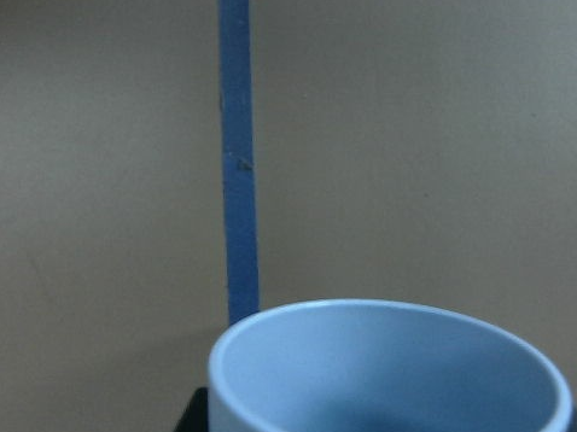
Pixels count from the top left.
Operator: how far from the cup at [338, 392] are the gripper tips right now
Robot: Approximately 0.010 m.
